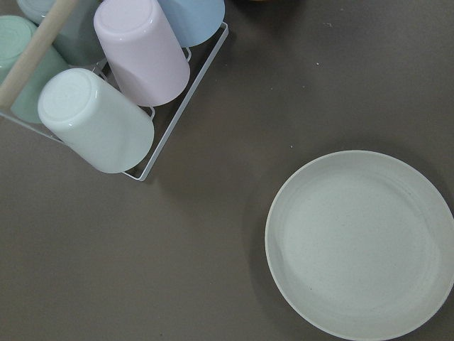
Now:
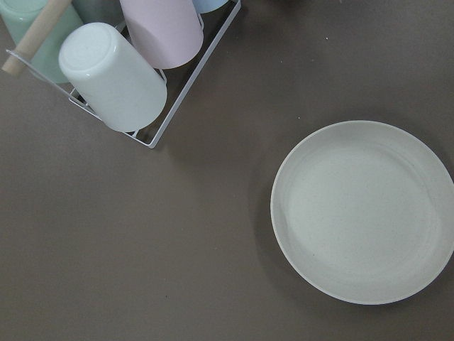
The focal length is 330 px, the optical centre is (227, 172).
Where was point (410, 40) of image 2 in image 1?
[402, 63]
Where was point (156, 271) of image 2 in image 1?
[150, 309]
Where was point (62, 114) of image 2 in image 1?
[50, 148]
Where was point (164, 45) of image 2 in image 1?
[149, 84]
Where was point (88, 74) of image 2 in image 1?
[69, 124]
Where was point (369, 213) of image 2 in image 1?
[367, 244]
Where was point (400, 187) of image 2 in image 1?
[397, 217]
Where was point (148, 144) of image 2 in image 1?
[138, 178]
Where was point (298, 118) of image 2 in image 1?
[290, 147]
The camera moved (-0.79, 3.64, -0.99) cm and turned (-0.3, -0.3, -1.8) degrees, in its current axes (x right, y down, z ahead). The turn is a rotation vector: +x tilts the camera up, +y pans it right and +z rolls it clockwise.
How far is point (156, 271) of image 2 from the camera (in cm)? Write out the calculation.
Match in image 1: (150, 309)
Lens distortion: small
Corrected for the turn = (150, 309) rotated by (0.3, 0.3, 1.8) degrees = (148, 304)
Disparity in y = 304 - 271 = 33 px
Pixels from centre = 304 - 172 = 132 px
Depth = (focal length * move down - pixels from centre * move ahead) / disparity = (330 * 3.64 - 132 * (-0.99)) / 33 = (1201.2 - (-130.68)) / 33 = 1331.88 / 33 = 40.4 cm
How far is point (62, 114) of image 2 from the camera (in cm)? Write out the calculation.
Match in image 1: (50, 148)
Lens distortion: small
Corrected for the turn = (50, 148) rotated by (0.3, 0.3, 1.8) degrees = (53, 141)
Disparity in y = 141 - 114 = 27 px
Pixels from centre = 141 - 172 = -31 px
Depth = (focal length * move down - pixels from centre * move ahead) / disparity = (330 * 3.64 - (-31) * (-0.99)) / 27 = (1201.2 - 30.69) / 27 = 1170.51 / 27 = 43.4 cm
